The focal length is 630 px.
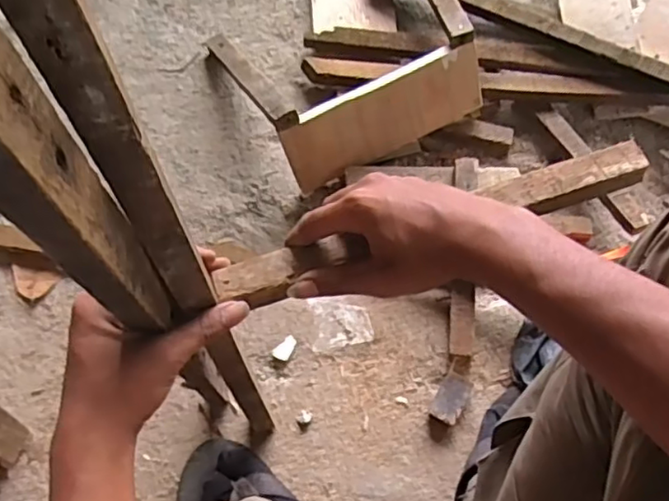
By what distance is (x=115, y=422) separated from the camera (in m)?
0.37

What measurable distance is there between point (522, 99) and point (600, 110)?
11.3cm

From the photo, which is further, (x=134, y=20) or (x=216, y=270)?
(x=134, y=20)

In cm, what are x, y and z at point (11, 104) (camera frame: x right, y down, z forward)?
(-9.2, -4.2, 19.0)

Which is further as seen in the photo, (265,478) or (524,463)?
(265,478)

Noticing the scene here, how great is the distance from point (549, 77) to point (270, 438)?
639 millimetres

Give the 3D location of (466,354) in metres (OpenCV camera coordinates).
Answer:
(0.161, 0.126, 0.755)

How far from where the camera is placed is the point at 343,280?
0.42 metres

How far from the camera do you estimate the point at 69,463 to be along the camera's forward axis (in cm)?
35.2

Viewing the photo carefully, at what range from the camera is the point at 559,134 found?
878 mm

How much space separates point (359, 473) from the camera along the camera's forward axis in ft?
2.36

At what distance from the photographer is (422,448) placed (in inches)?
28.55

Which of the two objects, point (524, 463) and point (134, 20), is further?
point (134, 20)

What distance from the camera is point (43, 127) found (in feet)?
0.69

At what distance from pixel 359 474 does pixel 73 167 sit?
57.1 cm

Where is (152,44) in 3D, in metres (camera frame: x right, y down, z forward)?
(-0.273, -0.311, 0.988)

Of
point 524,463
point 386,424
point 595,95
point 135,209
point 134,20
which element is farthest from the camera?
point 134,20

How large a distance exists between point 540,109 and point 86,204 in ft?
2.64

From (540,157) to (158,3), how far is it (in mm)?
638

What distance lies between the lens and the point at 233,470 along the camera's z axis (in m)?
0.68

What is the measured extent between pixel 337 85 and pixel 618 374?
708 millimetres

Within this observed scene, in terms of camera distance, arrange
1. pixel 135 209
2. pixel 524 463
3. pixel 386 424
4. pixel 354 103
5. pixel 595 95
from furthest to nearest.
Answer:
pixel 595 95, pixel 354 103, pixel 386 424, pixel 524 463, pixel 135 209

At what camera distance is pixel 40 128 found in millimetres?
210
